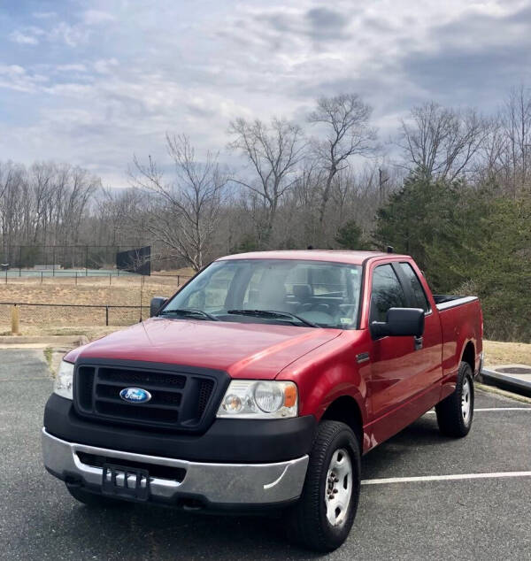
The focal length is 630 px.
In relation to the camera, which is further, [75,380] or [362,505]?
[362,505]

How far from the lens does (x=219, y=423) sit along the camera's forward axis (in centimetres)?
331

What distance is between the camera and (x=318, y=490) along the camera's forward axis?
3.48 metres

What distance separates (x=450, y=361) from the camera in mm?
6020

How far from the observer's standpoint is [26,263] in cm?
6378

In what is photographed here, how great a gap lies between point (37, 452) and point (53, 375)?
4.43 metres

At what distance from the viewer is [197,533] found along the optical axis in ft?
13.0

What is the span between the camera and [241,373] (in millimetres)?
3387

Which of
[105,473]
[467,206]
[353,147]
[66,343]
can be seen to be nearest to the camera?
[105,473]

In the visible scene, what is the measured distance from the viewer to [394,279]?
210 inches

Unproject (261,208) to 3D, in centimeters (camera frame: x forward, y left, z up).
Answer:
(6681, 42, 759)

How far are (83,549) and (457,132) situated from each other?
62.2m

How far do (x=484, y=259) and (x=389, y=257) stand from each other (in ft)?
64.8

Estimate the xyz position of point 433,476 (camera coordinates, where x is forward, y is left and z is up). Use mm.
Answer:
(5188, -1370, -1602)

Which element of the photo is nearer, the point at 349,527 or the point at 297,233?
the point at 349,527

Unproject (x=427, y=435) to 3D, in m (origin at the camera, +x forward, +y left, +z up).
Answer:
(6.51, -1.67, -1.59)

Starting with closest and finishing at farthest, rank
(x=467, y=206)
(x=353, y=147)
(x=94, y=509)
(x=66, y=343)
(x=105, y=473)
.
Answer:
1. (x=105, y=473)
2. (x=94, y=509)
3. (x=66, y=343)
4. (x=467, y=206)
5. (x=353, y=147)

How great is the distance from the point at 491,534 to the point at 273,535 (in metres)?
1.38

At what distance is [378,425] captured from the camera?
14.6 feet

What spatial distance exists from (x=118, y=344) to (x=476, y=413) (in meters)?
5.27

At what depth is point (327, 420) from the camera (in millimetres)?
3756

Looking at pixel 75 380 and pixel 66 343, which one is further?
pixel 66 343

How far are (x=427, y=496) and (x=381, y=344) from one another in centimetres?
122
